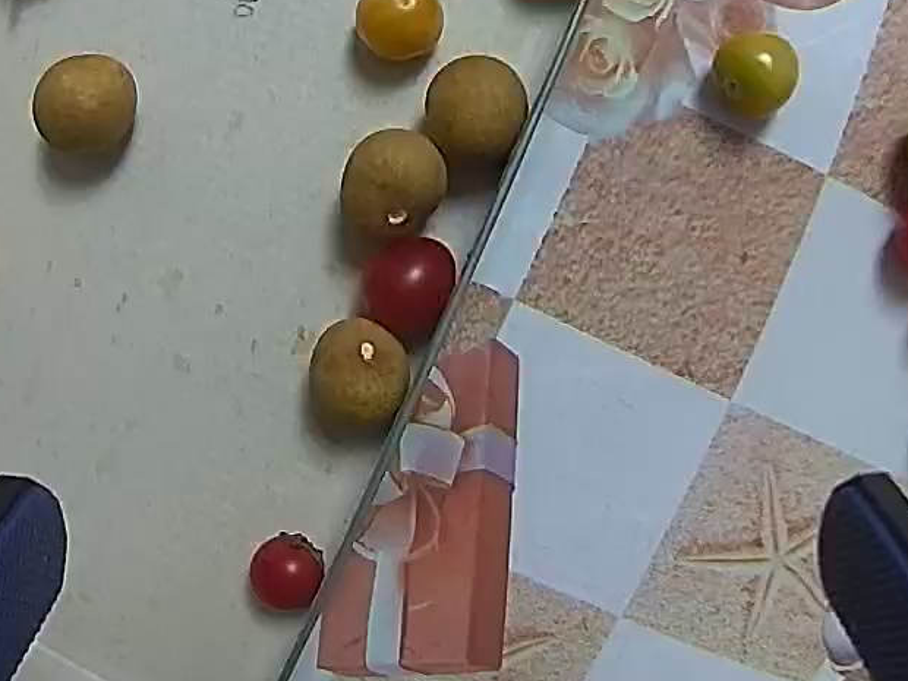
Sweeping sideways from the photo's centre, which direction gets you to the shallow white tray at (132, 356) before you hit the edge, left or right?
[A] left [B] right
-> A
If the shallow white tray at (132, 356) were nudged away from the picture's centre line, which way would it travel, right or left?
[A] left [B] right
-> A
